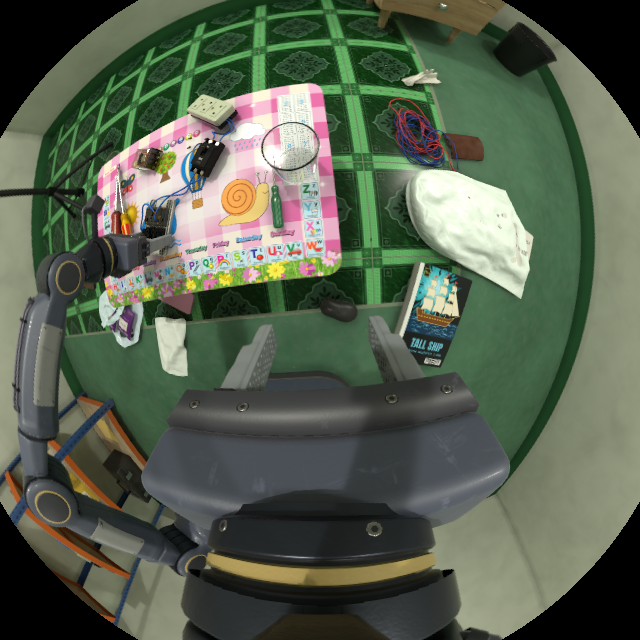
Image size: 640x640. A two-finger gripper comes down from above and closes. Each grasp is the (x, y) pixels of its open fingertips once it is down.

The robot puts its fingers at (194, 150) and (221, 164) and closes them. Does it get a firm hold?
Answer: Yes

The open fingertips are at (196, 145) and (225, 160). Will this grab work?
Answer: Yes

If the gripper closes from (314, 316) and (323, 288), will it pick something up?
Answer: No

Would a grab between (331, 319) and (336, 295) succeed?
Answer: Yes

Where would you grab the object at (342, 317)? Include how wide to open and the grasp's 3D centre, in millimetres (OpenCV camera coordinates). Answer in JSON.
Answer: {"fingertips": [[335, 320], [341, 296]], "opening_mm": 77, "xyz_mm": [54, -33, 648]}

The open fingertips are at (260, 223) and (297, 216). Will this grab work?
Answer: Yes

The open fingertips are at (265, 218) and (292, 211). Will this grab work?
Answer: Yes

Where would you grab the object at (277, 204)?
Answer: [[266, 201], [289, 214]]

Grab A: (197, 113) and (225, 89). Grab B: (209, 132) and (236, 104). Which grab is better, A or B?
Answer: B

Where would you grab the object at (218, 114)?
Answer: [[201, 127], [230, 102]]

